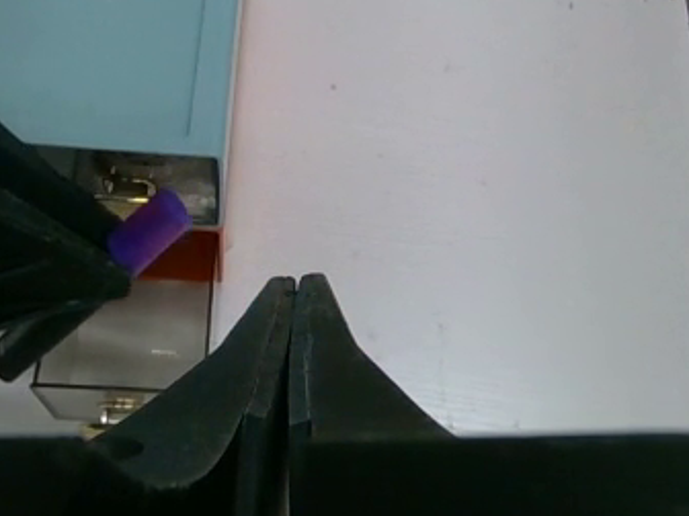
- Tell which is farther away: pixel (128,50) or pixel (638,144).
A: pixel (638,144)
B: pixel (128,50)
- A
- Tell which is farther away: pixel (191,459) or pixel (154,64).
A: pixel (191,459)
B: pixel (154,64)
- B
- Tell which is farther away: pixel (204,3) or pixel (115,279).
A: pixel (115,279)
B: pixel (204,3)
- B
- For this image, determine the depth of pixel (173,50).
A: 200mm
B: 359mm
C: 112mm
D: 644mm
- B
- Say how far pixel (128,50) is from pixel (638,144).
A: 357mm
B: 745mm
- A
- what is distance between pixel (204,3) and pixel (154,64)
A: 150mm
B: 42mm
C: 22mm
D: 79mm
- B
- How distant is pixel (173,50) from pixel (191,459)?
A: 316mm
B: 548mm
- A
